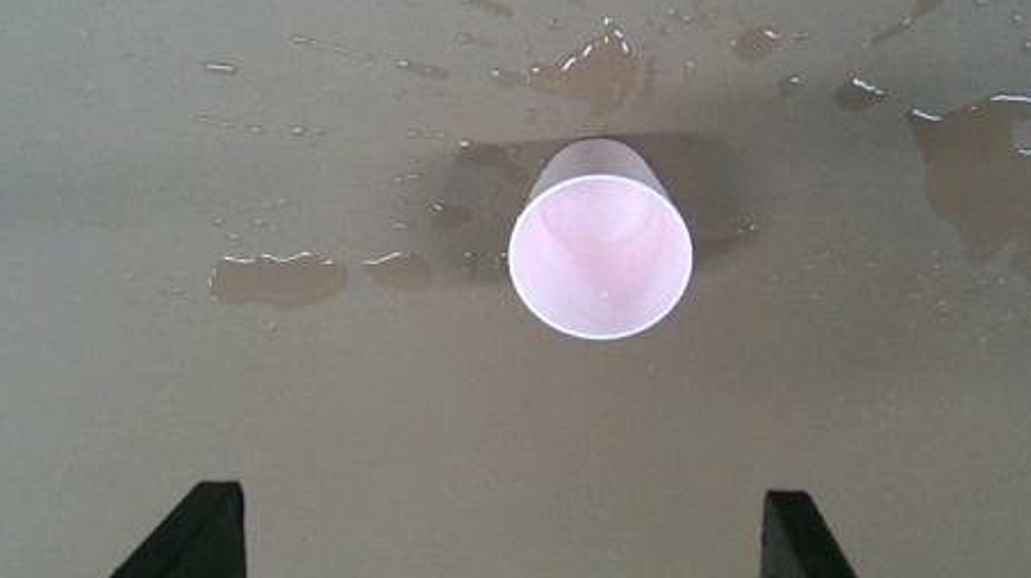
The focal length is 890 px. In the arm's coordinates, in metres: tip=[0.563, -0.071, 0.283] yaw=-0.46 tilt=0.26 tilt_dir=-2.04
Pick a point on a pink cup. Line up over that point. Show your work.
Pink cup: at (581, 269)
Going straight down, the gripper lands at: (538, 131)
Error right in the picture: about 0.019 m
Error up in the picture: about -0.061 m
Picture right, in the arm's axes = (cos(yaw), sin(yaw)) = (cos(-0.46), sin(-0.46)) = (0.896, -0.444)
Picture up, in the arm's axes = (-sin(yaw), cos(yaw)) = (0.444, 0.896)
Move = error right * picture right + error up * picture up = 0.019 * (0.896, -0.444) + (-0.061) * (0.444, 0.896) = (-0.010, -0.063) m
Target = tip + move = (0.563, -0.071) + (-0.010, -0.063) = (0.553, -0.134) m
Length of the move = sqrt((-0.010)^2 + (-0.063)^2) = 0.064 m
Lined up to begin with (within 0.02 m)? 0.064 >= 0.02, so no
